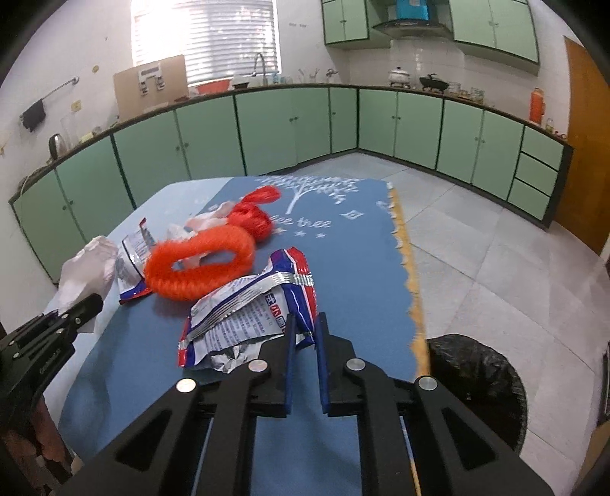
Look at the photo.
Q1. Is it the case that the spot at [231, 345] lies farther from the camera than the spot at [137, 324]? (Y/N)
A1. N

Q2. What's the camera's distance to the spot at [411, 82]?
A2. 1818 mm

Q3. Compute the depth of the spot at [405, 195] in camera coordinates.
A3. 1544 mm

Q4. What's the depth to the spot at [318, 231]?
A4. 308 mm

Q5. Estimate depth: the spot at [444, 81].
A5. 1392 mm

Q6. is the spot at [377, 324] further away than 500 mm from cam
(Y/N)
A6. N

Q7. So how far is the spot at [411, 82] from the spot at [137, 324]?
A7. 2920 mm

